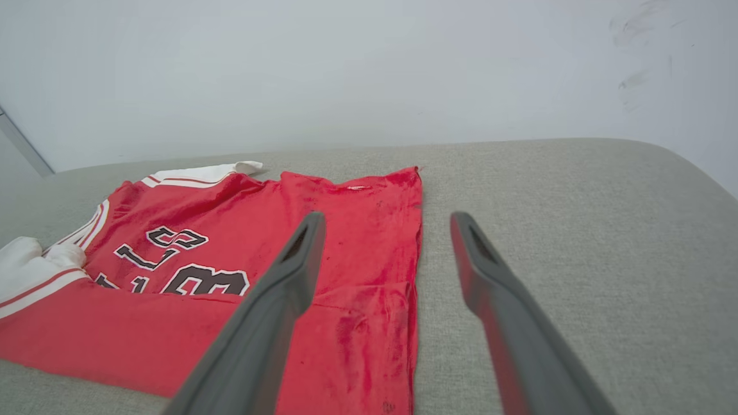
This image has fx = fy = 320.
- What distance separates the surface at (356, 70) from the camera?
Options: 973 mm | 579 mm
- 579 mm
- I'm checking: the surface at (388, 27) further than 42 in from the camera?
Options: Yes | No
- No
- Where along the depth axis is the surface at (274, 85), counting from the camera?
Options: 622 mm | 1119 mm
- 622 mm
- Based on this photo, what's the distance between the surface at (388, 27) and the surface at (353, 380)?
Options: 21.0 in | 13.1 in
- 21.0 in
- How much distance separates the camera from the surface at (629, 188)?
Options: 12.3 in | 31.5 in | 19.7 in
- 12.3 in
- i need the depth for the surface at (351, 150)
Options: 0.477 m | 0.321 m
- 0.477 m
